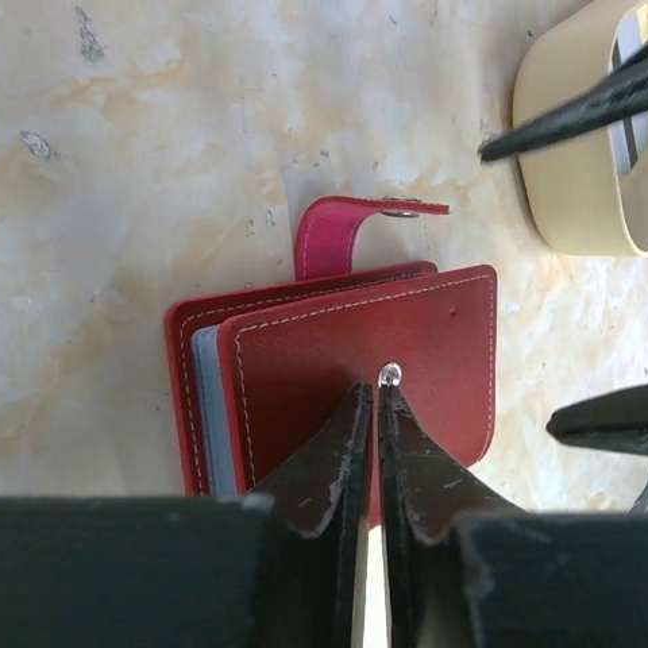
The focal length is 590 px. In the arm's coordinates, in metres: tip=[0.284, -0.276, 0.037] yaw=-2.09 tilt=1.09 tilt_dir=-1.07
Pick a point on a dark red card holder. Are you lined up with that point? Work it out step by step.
Dark red card holder: at (331, 331)
Where the gripper would land, going straight down: (302, 389)
Offset right in the image ≈ -0.013 m (measured parallel to the ground, though from here the point appears right of the landing spot)
Offset up in the image ≈ 0.018 m
Image right, in the arm's axes = (cos(yaw), sin(yaw)) = (cos(-2.09), sin(-2.09)) = (-0.496, -0.868)
Image up, in the arm's axes = (-sin(yaw), cos(yaw)) = (0.868, -0.496)
Move = offset right * image right + offset up * image up = -0.013 * (-0.496, -0.868) + 0.018 * (0.868, -0.496) = (0.022, 0.002) m
Target = tip + move = (0.284, -0.276) + (0.022, 0.002) = (0.306, -0.274) m
Distance to move = sqrt(0.022^2 + 0.002^2) = 0.022 m
Lined up (within 0.02 m)? 0.022 >= 0.02, so no
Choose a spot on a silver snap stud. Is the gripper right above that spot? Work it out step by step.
Silver snap stud: at (389, 371)
Where the gripper would land, going straight down: (302, 389)
Offset right in the image ≈ 0.009 m
Offset up in the image ≈ 0.006 m
Image right, in the arm's axes = (cos(yaw), sin(yaw)) = (cos(-2.09), sin(-2.09)) = (-0.496, -0.868)
Image up, in the arm's axes = (-sin(yaw), cos(yaw)) = (0.868, -0.496)
Move = offset right * image right + offset up * image up = 0.009 * (-0.496, -0.868) + 0.006 * (0.868, -0.496) = (0.001, -0.011) m
Target = tip + move = (0.284, -0.276) + (0.001, -0.011) = (0.285, -0.287) m
Distance to move = sqrt(0.001^2 + (-0.011)^2) = 0.011 m
Lined up (within 0.02 m)? 0.011 < 0.02, so yes
